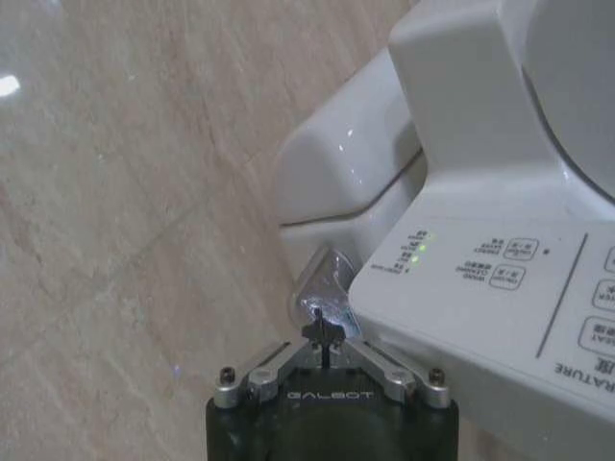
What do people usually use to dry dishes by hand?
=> A tea towel
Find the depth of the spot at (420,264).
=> ~15.8 centimeters
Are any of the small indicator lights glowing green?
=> Yes, some small green lights are lit.
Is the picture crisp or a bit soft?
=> The picture is a bit soft and grainy, with slightly dull lighting.
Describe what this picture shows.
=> A robot gripper is pointed down at a shiny tiled floor beside a white toilet with an electronic control panel.
